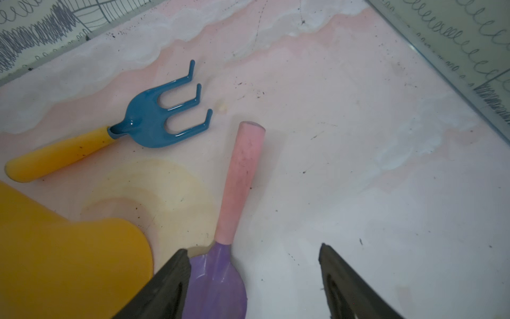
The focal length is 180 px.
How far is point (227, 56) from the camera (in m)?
0.219
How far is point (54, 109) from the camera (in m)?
0.220
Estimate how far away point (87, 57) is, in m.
0.237
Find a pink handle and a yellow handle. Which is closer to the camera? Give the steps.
Pink handle: at (242, 170), depth ≈ 15.5 cm
Yellow handle: at (64, 153), depth ≈ 18.3 cm
Compare the depths: 15.5 < 18.3
Answer: pink handle
